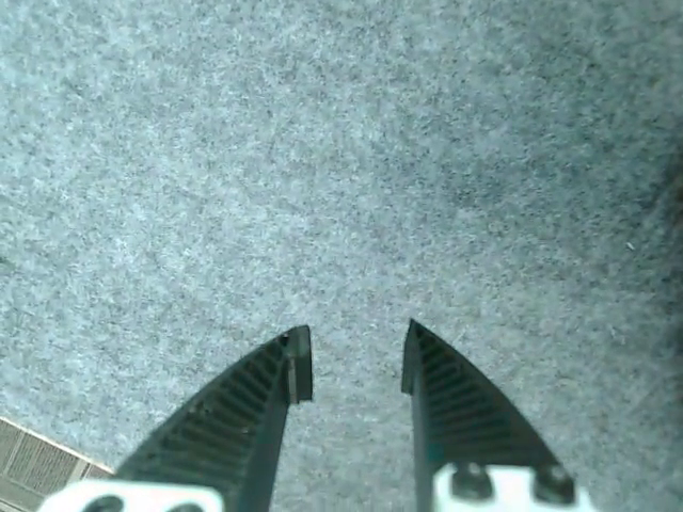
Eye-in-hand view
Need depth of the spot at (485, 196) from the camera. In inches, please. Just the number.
7.5
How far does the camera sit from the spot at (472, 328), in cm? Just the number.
20.7
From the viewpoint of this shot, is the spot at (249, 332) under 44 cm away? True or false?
true
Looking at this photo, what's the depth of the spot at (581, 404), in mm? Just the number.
215
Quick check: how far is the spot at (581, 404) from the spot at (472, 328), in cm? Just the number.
6.2
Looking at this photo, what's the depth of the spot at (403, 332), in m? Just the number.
0.209
